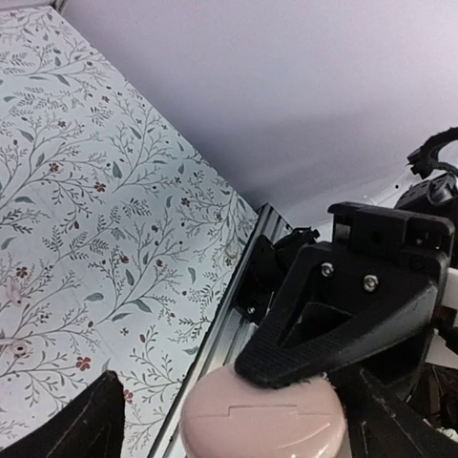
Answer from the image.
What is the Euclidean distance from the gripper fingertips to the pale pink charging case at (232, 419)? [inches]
approx 0.6 inches
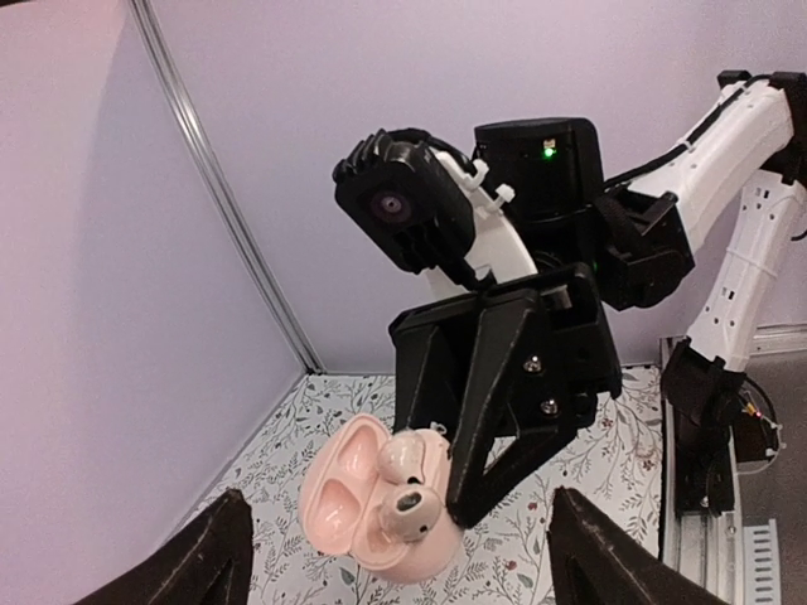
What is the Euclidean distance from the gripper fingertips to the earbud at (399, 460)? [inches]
approx 1.0 inches
